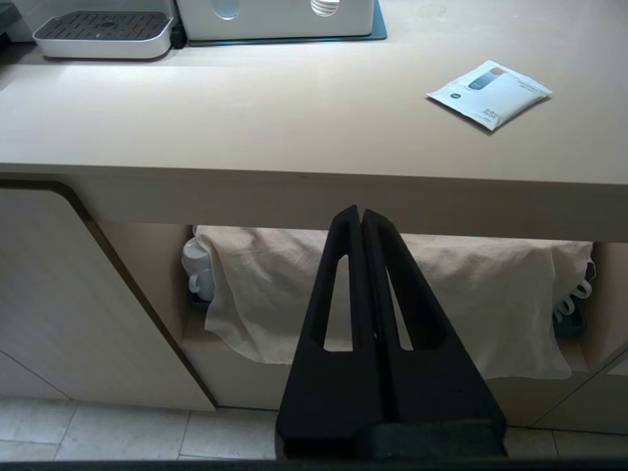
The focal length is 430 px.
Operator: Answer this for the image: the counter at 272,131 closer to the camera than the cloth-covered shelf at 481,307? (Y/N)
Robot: Y
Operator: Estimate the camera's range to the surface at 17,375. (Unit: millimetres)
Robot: 1068 millimetres
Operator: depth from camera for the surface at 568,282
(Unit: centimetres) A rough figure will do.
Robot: 75 centimetres
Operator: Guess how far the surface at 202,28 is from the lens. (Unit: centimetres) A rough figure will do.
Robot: 62 centimetres
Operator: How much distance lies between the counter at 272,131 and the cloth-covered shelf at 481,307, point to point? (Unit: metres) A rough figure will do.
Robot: 0.52 metres
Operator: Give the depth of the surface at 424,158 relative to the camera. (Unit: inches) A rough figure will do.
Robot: 18 inches
